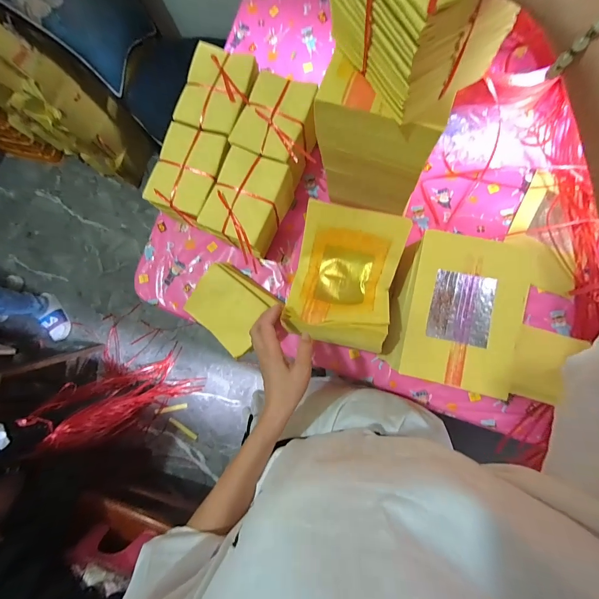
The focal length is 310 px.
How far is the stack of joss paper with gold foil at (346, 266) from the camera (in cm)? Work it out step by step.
Edges: (360, 208), (331, 342)
Physical size ≈ 21.9 cm
Size in the image = √((360 - 331)² + (342 - 208)²) = 137 px
Depth = focal length × physical size / size in the image = 310 × 21.9 / 137 = 49.6 cm
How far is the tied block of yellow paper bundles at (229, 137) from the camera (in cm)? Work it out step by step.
Edges: (254, 57), (190, 224)
Physical size ≈ 36.1 cm
Size in the image = √((254 - 190)² + (224 - 57)²) = 179 px
Depth = focal length × physical size / size in the image = 310 × 36.1 / 179 = 62.5 cm
